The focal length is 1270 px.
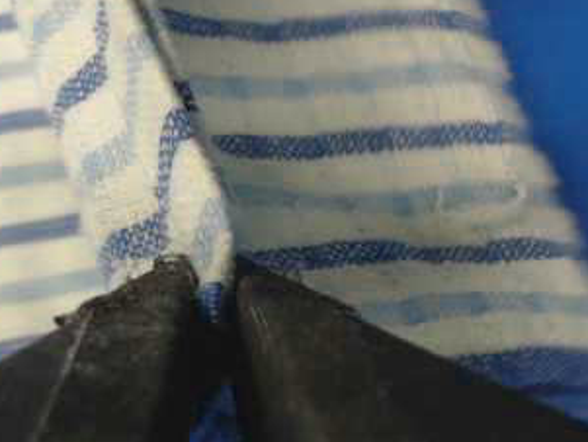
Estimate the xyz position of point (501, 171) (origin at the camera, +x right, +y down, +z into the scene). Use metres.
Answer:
(0.044, -0.010, 0.274)

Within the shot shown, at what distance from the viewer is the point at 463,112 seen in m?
0.278

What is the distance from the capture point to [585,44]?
0.943 ft

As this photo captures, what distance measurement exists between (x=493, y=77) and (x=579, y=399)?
0.072 metres

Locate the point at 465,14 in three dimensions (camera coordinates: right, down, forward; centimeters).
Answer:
(3.8, -4.6, 28.7)

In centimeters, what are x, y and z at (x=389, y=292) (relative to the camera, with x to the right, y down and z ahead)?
(2.0, 1.5, 26.4)

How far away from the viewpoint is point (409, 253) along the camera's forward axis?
26.8cm

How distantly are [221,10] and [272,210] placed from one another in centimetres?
4.8

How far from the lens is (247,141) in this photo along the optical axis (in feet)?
0.889

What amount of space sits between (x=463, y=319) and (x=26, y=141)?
0.100 metres

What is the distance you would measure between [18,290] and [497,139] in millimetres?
106

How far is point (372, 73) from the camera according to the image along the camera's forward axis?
281 mm

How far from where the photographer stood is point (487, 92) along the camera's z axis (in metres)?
0.280

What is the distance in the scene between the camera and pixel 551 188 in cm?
27.5

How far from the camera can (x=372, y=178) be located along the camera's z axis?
0.272 m

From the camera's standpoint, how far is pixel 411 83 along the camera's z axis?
280mm

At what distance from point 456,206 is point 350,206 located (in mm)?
22
